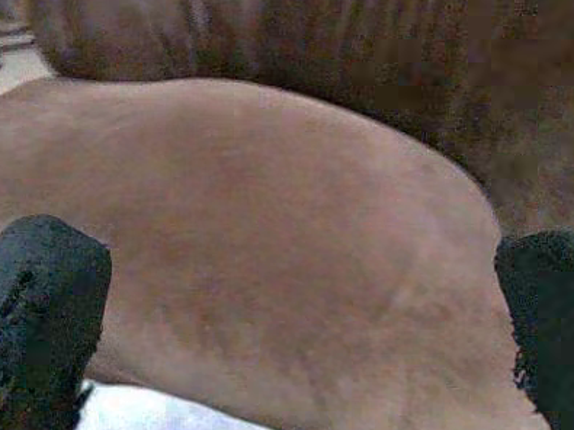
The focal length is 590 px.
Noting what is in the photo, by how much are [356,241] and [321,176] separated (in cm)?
10.6

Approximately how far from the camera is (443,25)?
2.331ft

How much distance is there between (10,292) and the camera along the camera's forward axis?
0.067 meters

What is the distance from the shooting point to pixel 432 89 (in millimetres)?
739

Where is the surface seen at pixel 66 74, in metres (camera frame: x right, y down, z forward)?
(-0.308, -0.195, 0.800)

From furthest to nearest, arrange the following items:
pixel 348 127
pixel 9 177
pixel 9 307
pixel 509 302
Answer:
pixel 348 127 > pixel 9 177 > pixel 509 302 > pixel 9 307

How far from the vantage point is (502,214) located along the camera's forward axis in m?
0.633

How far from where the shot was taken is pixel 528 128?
60.3 centimetres

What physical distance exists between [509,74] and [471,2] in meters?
0.108

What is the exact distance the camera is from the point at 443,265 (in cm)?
54.2

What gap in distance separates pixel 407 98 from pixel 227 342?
0.453 m

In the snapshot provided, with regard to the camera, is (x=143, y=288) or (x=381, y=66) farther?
(x=381, y=66)

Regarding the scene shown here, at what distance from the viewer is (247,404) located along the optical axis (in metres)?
0.414

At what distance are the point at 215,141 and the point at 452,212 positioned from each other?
26.2 cm

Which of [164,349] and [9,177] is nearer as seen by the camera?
[164,349]

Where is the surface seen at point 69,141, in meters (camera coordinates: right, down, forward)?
(-0.230, -0.077, 0.609)

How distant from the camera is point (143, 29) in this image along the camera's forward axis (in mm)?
801

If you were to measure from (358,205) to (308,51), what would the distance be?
0.322 m

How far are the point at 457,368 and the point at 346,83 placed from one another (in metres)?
0.459

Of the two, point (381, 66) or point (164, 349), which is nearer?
point (164, 349)

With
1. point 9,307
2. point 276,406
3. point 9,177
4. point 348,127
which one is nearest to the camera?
point 9,307

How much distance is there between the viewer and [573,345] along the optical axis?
85 millimetres

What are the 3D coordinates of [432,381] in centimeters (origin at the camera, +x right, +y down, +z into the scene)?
(10.7, 12.3, 44.5)
